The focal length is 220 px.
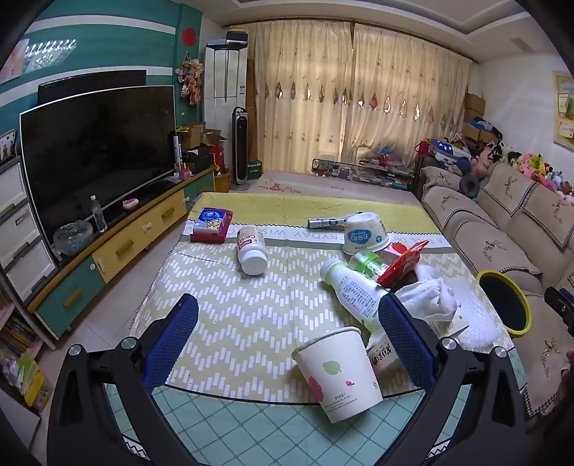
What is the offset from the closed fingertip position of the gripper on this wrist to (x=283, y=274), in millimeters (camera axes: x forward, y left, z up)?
(235, 2, -29)

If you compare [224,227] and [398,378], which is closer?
[398,378]

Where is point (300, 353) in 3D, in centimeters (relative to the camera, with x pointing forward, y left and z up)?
(20.5, -1.6, -12.1)

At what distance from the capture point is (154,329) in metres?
0.07

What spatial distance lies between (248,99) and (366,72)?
1.57m

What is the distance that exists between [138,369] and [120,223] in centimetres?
154.3

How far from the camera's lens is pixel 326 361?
18.9 centimetres

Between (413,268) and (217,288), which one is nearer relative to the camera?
(413,268)

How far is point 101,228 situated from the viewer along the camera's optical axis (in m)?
1.06

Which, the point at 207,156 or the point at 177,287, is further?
the point at 207,156

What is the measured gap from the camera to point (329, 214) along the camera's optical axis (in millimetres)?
537

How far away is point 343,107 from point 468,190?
6.013 ft

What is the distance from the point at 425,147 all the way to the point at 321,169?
138.2 centimetres

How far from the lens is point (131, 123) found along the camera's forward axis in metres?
1.25

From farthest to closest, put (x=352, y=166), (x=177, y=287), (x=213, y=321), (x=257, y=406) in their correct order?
(x=352, y=166), (x=177, y=287), (x=213, y=321), (x=257, y=406)

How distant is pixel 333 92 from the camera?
2.36m

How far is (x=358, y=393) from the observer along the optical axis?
0.16 metres

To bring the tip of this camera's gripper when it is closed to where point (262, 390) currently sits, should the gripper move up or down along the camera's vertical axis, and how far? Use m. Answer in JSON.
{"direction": "down", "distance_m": 0.140}

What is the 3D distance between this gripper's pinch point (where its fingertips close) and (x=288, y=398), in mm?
164

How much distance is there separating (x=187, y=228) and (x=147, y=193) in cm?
140.6

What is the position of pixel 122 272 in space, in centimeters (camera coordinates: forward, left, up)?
(131.3, 121.4, -27.3)

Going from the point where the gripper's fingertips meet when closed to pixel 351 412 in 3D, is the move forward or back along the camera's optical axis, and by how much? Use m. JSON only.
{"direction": "forward", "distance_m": 0.022}

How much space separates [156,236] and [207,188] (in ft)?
2.52

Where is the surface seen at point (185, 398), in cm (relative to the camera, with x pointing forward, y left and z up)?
(18.4, 11.5, -18.7)

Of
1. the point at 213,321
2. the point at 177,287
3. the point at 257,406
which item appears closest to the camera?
the point at 257,406

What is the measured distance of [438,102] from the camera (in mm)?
1944

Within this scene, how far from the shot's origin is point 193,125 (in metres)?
1.93
